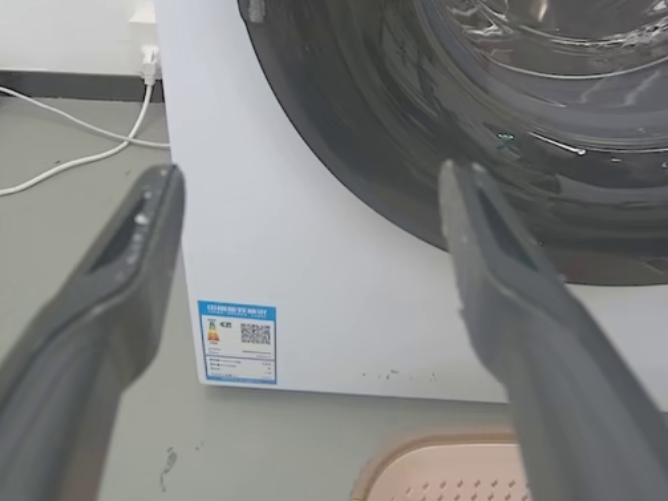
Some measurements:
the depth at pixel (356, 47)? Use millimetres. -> Close to 386 millimetres.
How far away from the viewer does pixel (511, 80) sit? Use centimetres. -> Maybe 43.6 centimetres.
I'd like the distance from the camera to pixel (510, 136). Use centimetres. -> Estimated at 43.4 centimetres.
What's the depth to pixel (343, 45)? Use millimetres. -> Roughly 383 millimetres.
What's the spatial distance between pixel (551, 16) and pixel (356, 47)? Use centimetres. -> Roughly 14.8 centimetres.
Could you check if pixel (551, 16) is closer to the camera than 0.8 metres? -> Yes.
